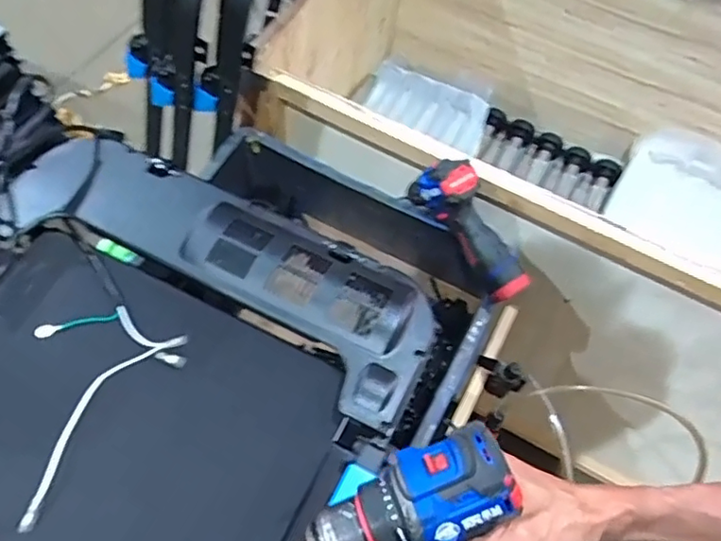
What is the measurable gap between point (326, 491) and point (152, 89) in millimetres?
652

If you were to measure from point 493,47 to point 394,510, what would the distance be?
123.6 cm

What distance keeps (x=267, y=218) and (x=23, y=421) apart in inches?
11.80

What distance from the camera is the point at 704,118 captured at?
1.292 metres

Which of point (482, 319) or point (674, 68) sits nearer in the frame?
point (482, 319)

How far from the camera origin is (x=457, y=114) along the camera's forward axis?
143.3 centimetres

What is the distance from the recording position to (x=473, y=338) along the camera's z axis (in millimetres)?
796

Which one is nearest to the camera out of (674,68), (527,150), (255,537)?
(255,537)

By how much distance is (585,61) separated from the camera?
1331 millimetres

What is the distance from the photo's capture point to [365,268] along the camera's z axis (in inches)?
24.49

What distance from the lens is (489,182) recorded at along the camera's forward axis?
816 mm

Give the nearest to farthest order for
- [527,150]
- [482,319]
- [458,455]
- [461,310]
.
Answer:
1. [458,455]
2. [482,319]
3. [461,310]
4. [527,150]

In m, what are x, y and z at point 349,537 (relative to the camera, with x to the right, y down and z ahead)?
(-0.007, 0.169, 0.377)

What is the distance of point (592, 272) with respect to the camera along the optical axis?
2.898 feet

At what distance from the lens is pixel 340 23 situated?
112.2cm

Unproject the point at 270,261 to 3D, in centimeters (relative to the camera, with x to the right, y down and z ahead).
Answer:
(-9.3, -0.9, 61.3)

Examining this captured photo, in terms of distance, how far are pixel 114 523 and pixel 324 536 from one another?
0.730 feet

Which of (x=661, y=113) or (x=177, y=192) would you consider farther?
(x=661, y=113)

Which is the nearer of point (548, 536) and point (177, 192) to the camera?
point (548, 536)

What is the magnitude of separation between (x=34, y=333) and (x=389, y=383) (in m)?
0.350

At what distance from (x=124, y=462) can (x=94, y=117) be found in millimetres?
1571

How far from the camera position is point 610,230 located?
788 millimetres

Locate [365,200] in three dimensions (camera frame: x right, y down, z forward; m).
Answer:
(0.007, -0.108, 0.913)
